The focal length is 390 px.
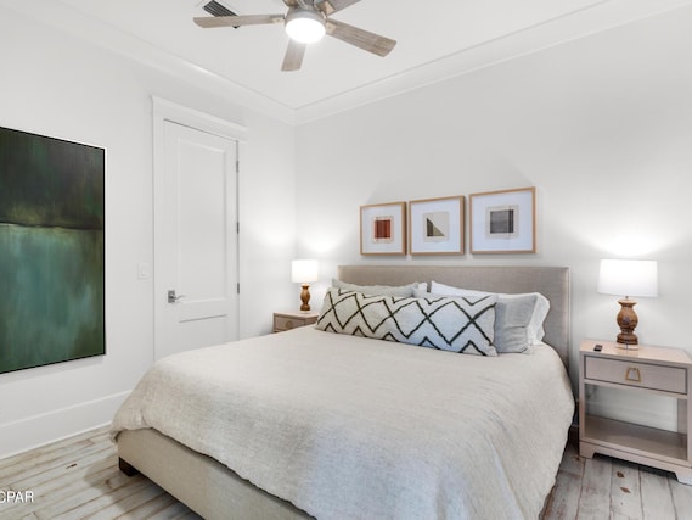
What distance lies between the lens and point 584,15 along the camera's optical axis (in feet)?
8.37

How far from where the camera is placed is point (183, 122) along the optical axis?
3.20 metres

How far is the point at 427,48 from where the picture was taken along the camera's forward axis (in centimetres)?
296

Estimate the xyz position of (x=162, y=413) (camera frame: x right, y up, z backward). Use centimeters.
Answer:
(-87, -72, -181)

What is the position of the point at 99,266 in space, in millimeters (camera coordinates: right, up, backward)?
(-1726, -42, -2667)

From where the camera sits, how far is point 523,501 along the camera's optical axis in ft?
4.45

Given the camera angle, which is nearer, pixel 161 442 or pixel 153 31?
pixel 161 442

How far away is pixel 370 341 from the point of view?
101 inches

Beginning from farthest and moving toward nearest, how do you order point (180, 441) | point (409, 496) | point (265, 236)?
point (265, 236) → point (180, 441) → point (409, 496)

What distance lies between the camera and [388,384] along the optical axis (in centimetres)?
170

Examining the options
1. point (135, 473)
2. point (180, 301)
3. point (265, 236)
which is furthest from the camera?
point (265, 236)

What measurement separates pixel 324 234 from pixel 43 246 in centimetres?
237

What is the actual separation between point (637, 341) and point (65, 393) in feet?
12.0

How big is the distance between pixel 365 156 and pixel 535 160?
152cm

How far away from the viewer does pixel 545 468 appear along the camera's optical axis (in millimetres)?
1633

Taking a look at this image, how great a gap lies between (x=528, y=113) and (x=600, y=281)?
132 centimetres

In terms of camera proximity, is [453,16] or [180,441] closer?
[180,441]

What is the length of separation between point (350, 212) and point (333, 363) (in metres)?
2.09

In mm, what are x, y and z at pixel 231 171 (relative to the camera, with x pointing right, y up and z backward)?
(-1076, 834, -3613)

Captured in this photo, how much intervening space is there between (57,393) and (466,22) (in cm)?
367

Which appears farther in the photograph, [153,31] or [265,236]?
[265,236]

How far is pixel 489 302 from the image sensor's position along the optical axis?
2.37 m

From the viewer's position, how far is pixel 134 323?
9.53ft
